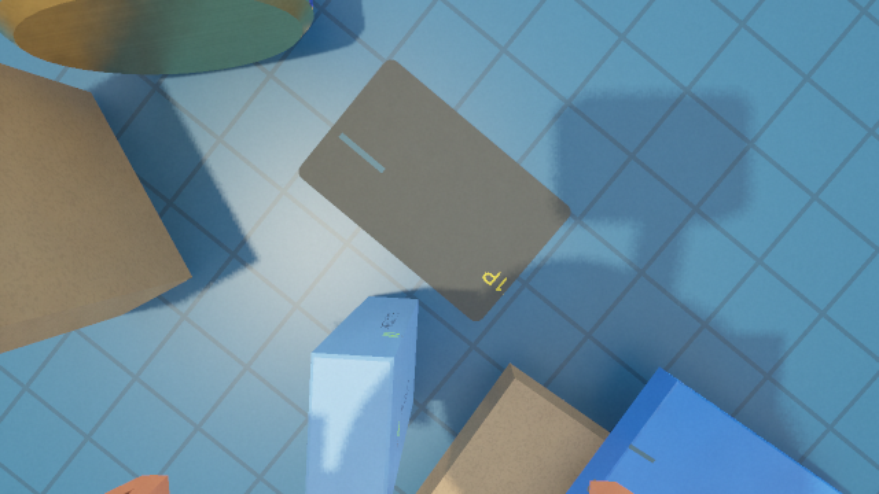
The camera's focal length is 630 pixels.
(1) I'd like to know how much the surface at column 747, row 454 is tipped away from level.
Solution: 15 degrees
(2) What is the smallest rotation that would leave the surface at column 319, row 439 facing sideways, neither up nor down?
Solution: 90 degrees
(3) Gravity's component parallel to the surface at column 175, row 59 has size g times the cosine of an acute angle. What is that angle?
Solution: 0 degrees
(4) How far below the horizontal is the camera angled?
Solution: 86 degrees
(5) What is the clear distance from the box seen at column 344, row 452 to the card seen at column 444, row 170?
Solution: 6 mm
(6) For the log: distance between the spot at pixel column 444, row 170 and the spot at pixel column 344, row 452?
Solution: 116 mm
